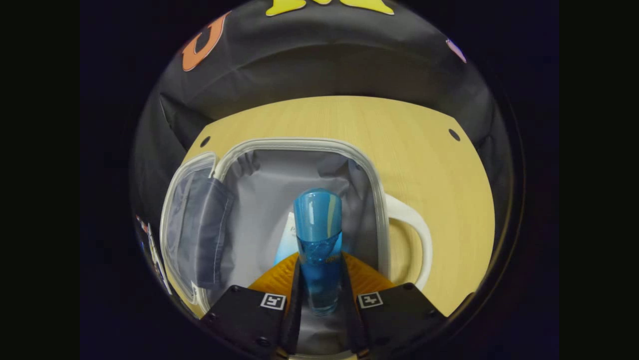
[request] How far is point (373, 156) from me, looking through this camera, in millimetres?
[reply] roughly 321 mm
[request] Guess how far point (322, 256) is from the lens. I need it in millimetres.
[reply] roughly 119 mm
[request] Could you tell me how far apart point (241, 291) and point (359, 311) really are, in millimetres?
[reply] roughly 68 mm
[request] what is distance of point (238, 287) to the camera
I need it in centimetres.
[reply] roughly 7.6 cm
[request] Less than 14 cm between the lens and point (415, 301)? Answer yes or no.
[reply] yes
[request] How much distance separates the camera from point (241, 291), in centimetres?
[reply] roughly 7.3 cm
